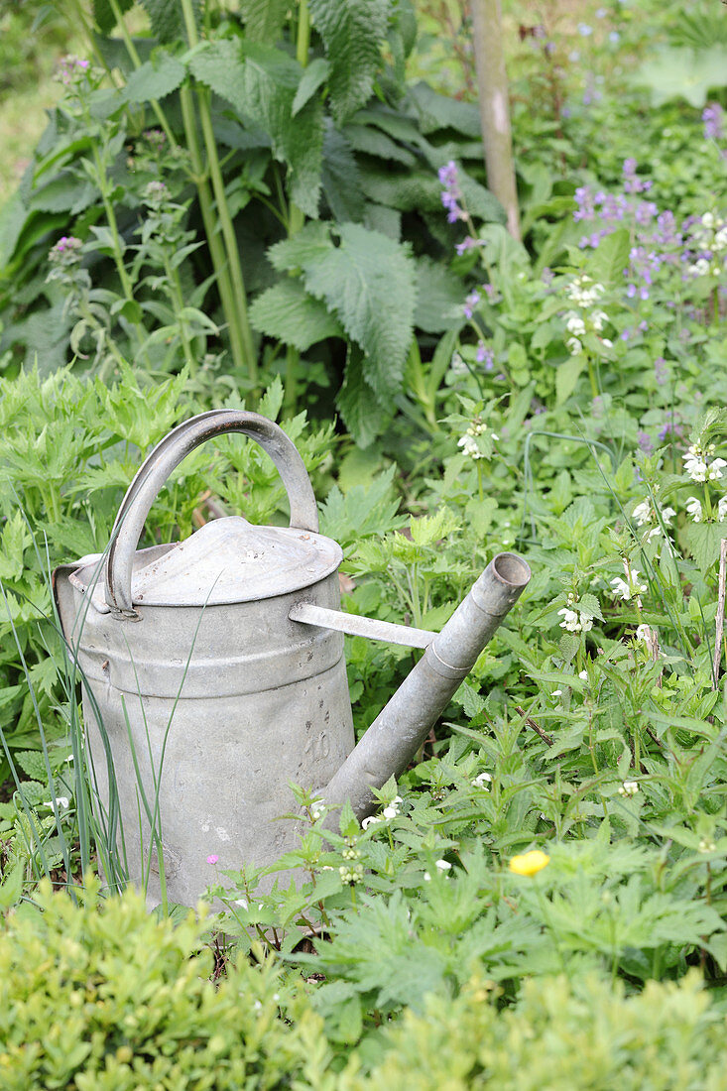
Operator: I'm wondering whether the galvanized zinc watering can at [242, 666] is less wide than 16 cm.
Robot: no
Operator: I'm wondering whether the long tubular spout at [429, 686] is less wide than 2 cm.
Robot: no
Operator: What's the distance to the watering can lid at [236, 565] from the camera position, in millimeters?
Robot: 1243 mm
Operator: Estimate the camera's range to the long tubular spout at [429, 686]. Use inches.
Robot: 47.1 in
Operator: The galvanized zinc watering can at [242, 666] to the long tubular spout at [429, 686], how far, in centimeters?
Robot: 15.5 cm
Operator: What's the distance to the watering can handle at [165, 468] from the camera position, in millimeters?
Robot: 1204 mm
